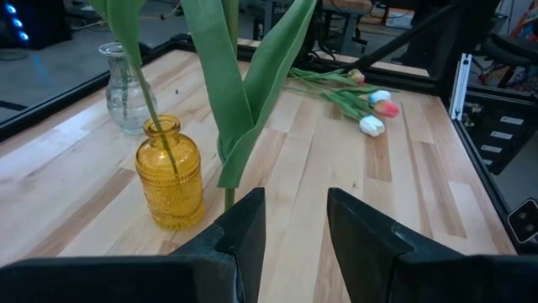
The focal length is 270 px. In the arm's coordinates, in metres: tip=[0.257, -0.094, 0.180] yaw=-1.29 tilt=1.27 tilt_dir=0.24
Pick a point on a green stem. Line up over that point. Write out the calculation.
Green stem: pixel (154, 114)
Spot straight below the gripper: below the image
Error right in the image: about -0.106 m
Error up in the image: about 0.131 m
Image right, in the arm's axes = (cos(yaw), sin(yaw)) = (cos(-1.29), sin(-1.29)) = (0.277, -0.961)
Image up, in the arm's axes = (-sin(yaw), cos(yaw)) = (0.961, 0.277)
Move = error right * image right + error up * image up = -0.106 * (0.277, -0.961) + 0.131 * (0.961, 0.277) = (0.097, 0.138) m
Goal = tip + move = (0.257, -0.094) + (0.097, 0.138) = (0.354, 0.044) m
Length of the move = sqrt(0.097^2 + 0.138^2) = 0.169 m
Lined up already (within 0.02 m)? 0.169 >= 0.02, so no
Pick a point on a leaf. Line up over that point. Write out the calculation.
Leaf: pixel (210, 34)
Spot straight below the gripper: below the image
Error right in the image: about -0.038 m
Error up in the image: about 0.026 m
Image right, in the arm's axes = (cos(yaw), sin(yaw)) = (cos(-1.29), sin(-1.29)) = (0.277, -0.961)
Image up, in the arm's axes = (-sin(yaw), cos(yaw)) = (0.961, 0.277)
Move = error right * image right + error up * image up = -0.038 * (0.277, -0.961) + 0.026 * (0.961, 0.277) = (0.014, 0.044) m
Goal = tip + move = (0.257, -0.094) + (0.014, 0.044) = (0.271, -0.050) m
Length of the move = sqrt(0.014^2 + 0.044^2) = 0.046 m
Lined up already (within 0.02 m)? 0.046 >= 0.02, so no
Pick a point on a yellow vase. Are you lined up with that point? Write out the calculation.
Yellow vase: pixel (172, 188)
Spot straight below the gripper: below the image
Error right in the image: about -0.095 m
Error up in the image: about 0.122 m
Image right, in the arm's axes = (cos(yaw), sin(yaw)) = (cos(-1.29), sin(-1.29)) = (0.277, -0.961)
Image up, in the arm's axes = (-sin(yaw), cos(yaw)) = (0.961, 0.277)
Move = error right * image right + error up * image up = -0.095 * (0.277, -0.961) + 0.122 * (0.961, 0.277) = (0.091, 0.125) m
Goal = tip + move = (0.257, -0.094) + (0.091, 0.125) = (0.348, 0.031) m
Length of the move = sqrt(0.091^2 + 0.125^2) = 0.155 m
Lined up (within 0.02 m)? 0.155 >= 0.02, so no
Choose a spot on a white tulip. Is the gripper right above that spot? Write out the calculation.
White tulip: pixel (371, 124)
Spot straight below the gripper: below the image
Error right in the image: about 0.190 m
Error up in the image: about 0.348 m
Image right, in the arm's axes = (cos(yaw), sin(yaw)) = (cos(-1.29), sin(-1.29)) = (0.277, -0.961)
Image up, in the arm's axes = (-sin(yaw), cos(yaw)) = (0.961, 0.277)
Move = error right * image right + error up * image up = 0.190 * (0.277, -0.961) + 0.348 * (0.961, 0.277) = (0.387, -0.086) m
Goal = tip + move = (0.257, -0.094) + (0.387, -0.086) = (0.644, -0.180) m
Length of the move = sqrt(0.387^2 + (-0.086)^2) = 0.396 m
Lined up (within 0.02 m)? 0.396 >= 0.02, so no
